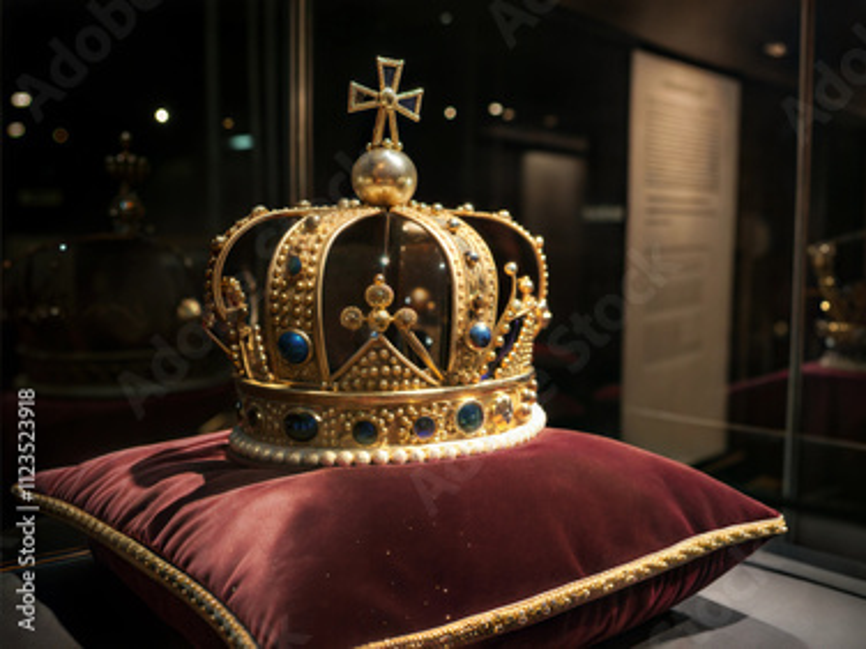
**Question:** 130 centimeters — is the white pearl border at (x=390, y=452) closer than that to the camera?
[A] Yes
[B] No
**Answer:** A

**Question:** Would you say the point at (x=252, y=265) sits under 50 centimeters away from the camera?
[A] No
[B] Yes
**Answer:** A

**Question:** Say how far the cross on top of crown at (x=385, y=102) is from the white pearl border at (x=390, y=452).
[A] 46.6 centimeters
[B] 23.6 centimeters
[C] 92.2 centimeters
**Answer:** B

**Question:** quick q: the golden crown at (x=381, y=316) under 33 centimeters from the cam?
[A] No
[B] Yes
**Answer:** A

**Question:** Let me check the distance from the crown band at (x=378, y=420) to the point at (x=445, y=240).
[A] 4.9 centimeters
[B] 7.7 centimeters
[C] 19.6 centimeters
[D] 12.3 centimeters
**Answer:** D

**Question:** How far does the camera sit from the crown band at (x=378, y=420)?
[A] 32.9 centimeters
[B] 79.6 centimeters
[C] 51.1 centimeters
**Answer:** B

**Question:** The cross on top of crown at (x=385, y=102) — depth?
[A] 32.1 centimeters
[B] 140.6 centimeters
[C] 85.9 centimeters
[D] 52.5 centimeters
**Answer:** C

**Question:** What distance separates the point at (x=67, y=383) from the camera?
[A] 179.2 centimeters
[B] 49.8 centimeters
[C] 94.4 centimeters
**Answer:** C

